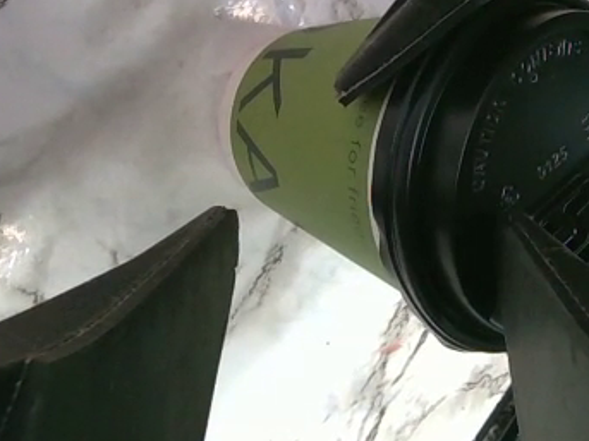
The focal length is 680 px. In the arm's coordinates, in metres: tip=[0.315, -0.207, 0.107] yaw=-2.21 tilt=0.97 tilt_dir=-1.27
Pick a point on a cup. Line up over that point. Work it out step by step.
Cup: pixel (526, 114)
Spot straight below the gripper: (362, 223)
Gap right in the image ≈ 0.027 m
Gap up in the image ≈ 0.024 m
Image right, in the arm's axes = (cos(yaw), sin(yaw)) = (cos(-2.21), sin(-2.21)) = (-0.597, -0.803)
Image up, in the arm's axes = (-sin(yaw), cos(yaw)) = (0.803, -0.597)
Move = gap right × image right + gap up × image up = 0.027 × (-0.597, -0.803) + 0.024 × (0.803, -0.597) = (0.003, -0.036) m
New position = tip + move = (0.315, -0.207) + (0.003, -0.036) = (0.318, -0.243) m
Distance to move = √(0.003² + (-0.036)²) = 0.036 m
Lined up before moving (within 0.02 m)? 0.036 ≥ 0.02, so no
